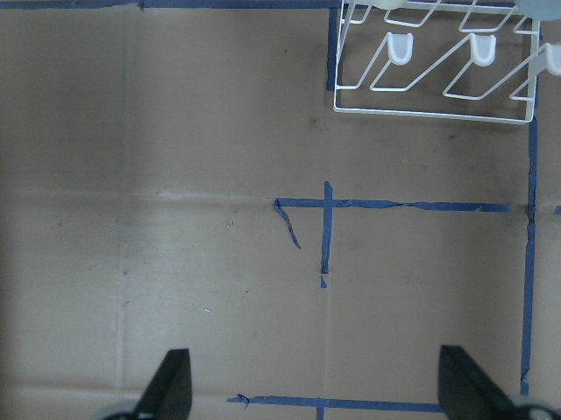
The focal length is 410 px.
[request] distance camera the spot at <415, 396>
Give it in cm. Roughly is fine. Just the number.
[reply] 48
[request] Give me the depth of the spot at <259, 170>. Give it in cm. Roughly is fine. Just the number.
[reply] 49
[request] From where this photo was taken, how far away is the spot at <293, 398> (cm)? Roughly is fine. Just the number.
[reply] 49
[request] How far apart, point to point, are the spot at <415, 396> and the spot at <293, 317> (cm)? Roughly is fine. Just the number.
[reply] 17
[request] How far from the camera would you say the spot at <179, 354> is (cm)? Roughly is fine. Just the number.
[reply] 14
[request] How far is the spot at <237, 83> from me, looking through this camera (cm)? Roughly is fine. Just the number.
[reply] 49
[request] Determine whether the spot at <293, 317> is positioned at a distance of less than 30 cm from the camera.
[reply] no
[request] camera to the spot at <371, 256> distance pls
Give it in cm. Roughly is fine. Just the number.
[reply] 49
